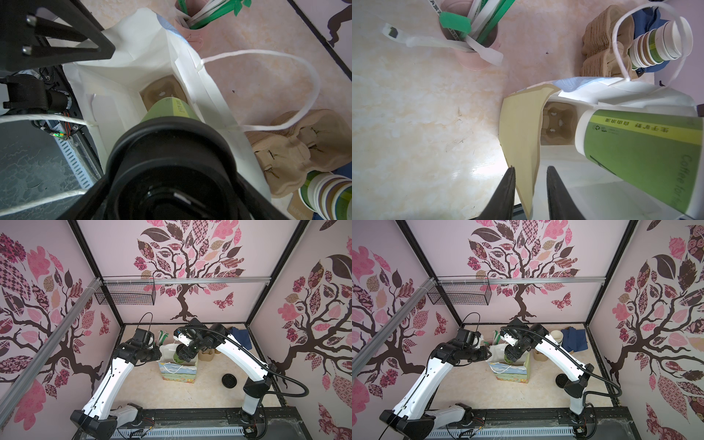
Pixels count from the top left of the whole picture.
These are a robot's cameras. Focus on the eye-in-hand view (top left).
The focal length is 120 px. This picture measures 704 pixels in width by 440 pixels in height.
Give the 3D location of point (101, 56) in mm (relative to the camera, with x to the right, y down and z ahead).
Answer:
(-73, -47, 130)

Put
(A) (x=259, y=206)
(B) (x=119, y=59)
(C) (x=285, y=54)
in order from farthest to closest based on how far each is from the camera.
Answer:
(C) (x=285, y=54)
(B) (x=119, y=59)
(A) (x=259, y=206)

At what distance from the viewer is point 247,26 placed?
1.265 feet

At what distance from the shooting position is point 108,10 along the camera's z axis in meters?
0.416

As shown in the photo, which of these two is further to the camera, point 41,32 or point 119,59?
point 119,59

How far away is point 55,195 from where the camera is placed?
381mm

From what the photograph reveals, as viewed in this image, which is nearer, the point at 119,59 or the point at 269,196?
the point at 269,196

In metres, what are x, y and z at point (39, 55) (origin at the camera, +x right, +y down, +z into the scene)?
(-0.103, -0.036, 0.097)

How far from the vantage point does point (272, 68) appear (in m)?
0.374

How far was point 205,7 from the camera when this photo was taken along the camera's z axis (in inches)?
10.34

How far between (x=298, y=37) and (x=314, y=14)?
8.7 centimetres

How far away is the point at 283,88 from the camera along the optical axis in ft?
1.210

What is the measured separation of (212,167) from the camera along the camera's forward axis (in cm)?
5.9

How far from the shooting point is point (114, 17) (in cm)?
41.3

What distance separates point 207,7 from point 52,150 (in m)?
0.575

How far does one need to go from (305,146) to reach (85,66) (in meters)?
0.411

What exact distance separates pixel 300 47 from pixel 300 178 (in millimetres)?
351
